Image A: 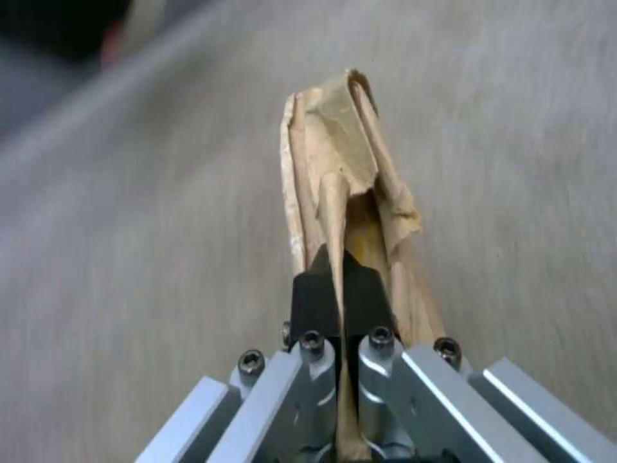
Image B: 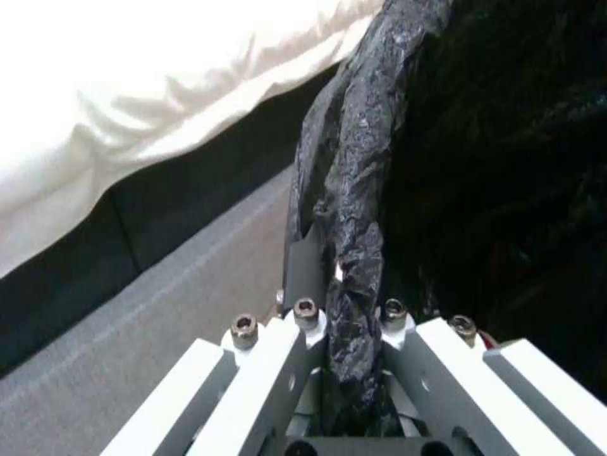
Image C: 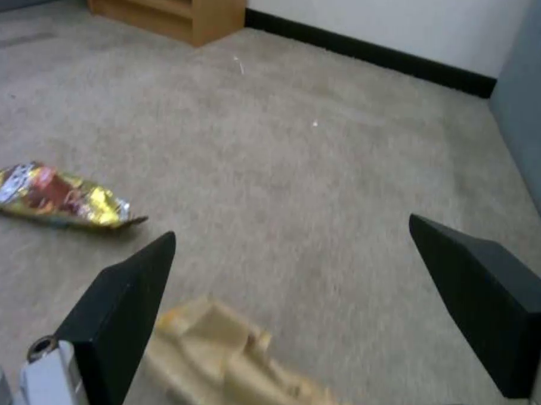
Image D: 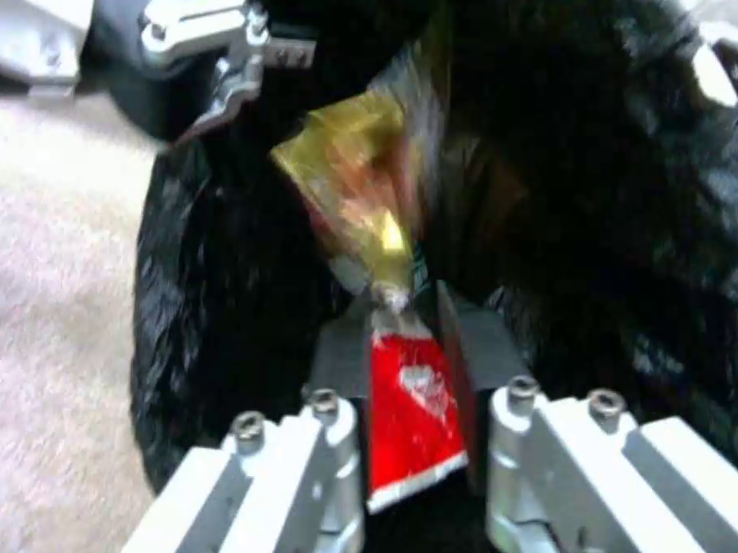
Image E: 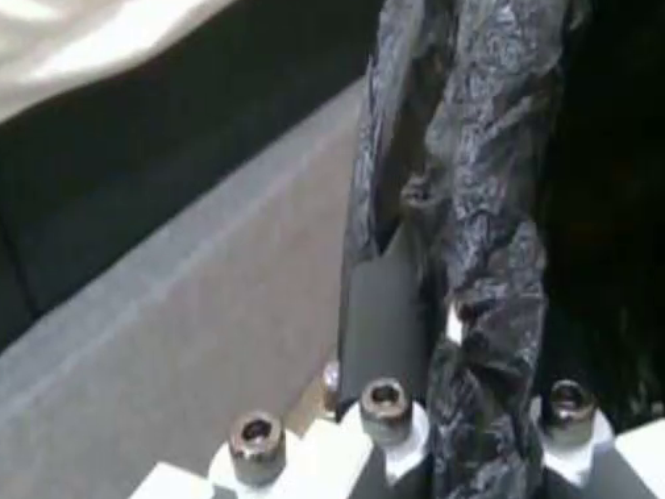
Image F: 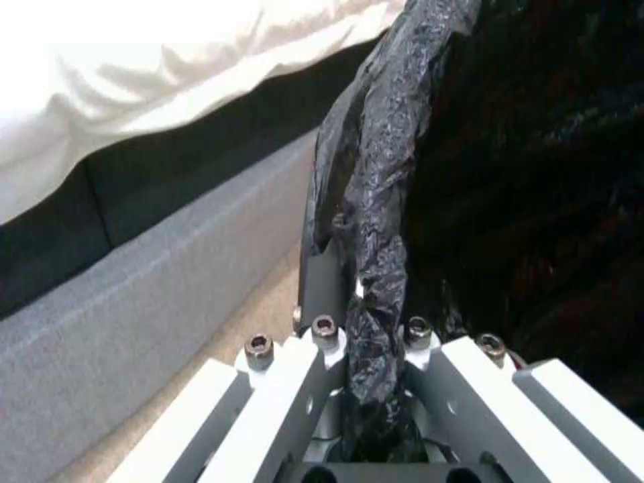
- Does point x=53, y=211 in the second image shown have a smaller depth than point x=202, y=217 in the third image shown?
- yes
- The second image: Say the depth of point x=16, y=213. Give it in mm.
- ~266 mm
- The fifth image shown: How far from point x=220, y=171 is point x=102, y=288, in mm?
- ~117 mm
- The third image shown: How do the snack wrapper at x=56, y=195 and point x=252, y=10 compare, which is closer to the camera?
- the snack wrapper at x=56, y=195
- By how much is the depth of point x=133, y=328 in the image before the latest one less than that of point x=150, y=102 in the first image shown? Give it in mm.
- 172 mm
